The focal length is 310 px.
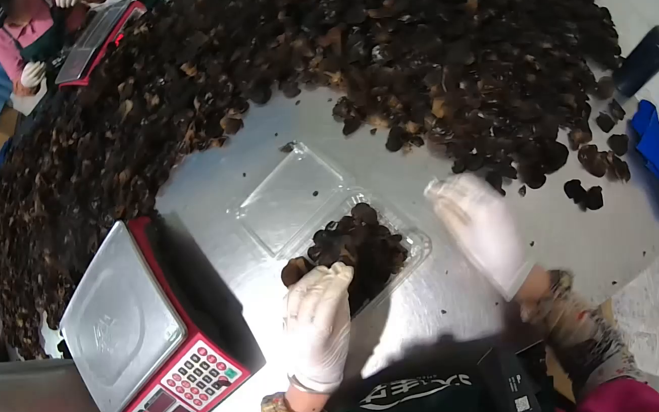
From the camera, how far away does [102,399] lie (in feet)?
1.15

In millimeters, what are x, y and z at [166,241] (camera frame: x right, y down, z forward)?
(-293, 59, 501)

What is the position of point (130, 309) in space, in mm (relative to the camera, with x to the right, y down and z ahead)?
(-294, 146, 367)

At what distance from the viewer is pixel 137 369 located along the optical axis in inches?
13.50

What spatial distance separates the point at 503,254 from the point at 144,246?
0.49 meters

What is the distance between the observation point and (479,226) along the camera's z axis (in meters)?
0.29

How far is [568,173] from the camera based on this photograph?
372mm

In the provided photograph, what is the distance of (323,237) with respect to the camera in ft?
1.33

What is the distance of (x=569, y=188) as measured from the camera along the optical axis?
36.9 cm

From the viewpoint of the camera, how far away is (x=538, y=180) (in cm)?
37.8

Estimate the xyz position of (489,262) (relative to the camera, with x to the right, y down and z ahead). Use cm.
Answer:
(16.5, 5.5, 28.6)

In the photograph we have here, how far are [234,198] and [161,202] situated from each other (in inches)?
6.75

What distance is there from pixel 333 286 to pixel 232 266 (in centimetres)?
23.3

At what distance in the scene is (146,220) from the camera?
0.48m

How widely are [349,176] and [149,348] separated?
383mm

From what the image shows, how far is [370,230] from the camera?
40.6 centimetres
